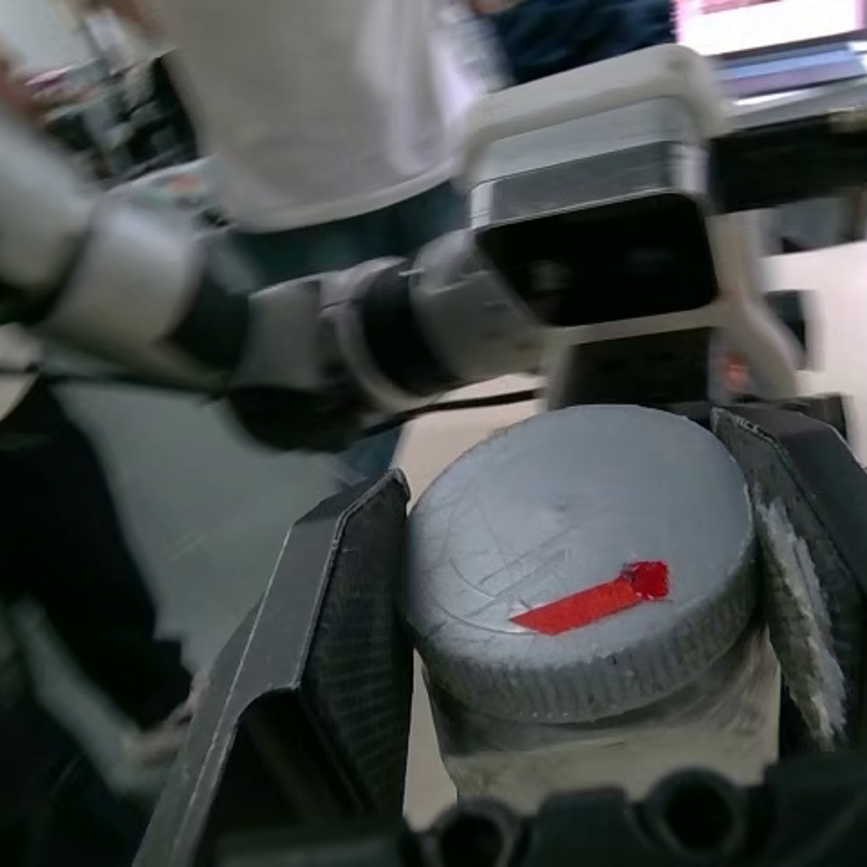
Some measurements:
Jaw opening for the round grey lid at (537, 537)?
1. 4 centimetres
2. 3 centimetres
-> 1. 4 centimetres
